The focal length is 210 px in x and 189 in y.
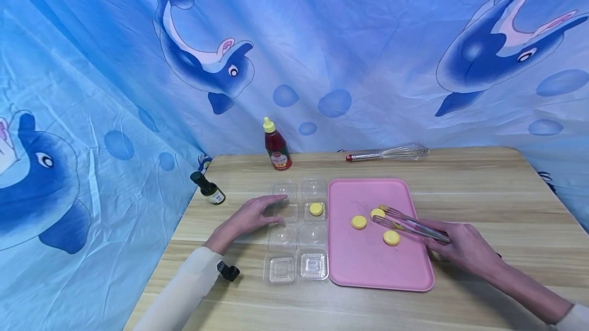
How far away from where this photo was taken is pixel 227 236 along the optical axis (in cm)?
46.3

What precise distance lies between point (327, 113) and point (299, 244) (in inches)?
15.18

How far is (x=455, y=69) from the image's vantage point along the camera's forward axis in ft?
1.441

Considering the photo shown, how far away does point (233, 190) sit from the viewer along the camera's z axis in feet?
2.264

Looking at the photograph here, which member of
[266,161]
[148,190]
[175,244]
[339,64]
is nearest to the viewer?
[339,64]

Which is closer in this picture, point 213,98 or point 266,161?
point 213,98

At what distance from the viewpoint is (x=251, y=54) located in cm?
47.1

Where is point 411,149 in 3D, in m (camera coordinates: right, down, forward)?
(0.356, -0.055, 0.681)

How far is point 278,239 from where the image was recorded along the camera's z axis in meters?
0.549

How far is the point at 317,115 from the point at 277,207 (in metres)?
0.312

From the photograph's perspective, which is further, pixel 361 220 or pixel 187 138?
pixel 187 138

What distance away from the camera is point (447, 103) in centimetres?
51.9

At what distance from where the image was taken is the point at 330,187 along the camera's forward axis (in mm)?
635

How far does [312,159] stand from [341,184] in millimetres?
161

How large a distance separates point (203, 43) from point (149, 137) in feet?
0.974

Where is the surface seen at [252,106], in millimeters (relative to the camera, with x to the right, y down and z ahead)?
(-133, -183, 598)

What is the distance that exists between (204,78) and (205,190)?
0.334 meters

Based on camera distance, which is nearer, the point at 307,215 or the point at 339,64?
the point at 339,64

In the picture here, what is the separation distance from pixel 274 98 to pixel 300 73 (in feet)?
0.381

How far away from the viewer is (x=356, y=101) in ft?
1.820

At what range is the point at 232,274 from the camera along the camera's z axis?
46.4cm

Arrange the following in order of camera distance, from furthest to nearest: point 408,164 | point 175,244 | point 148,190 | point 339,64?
point 408,164 → point 175,244 → point 148,190 → point 339,64

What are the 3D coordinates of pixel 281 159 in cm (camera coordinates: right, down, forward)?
(-5.7, -1.9, 67.7)
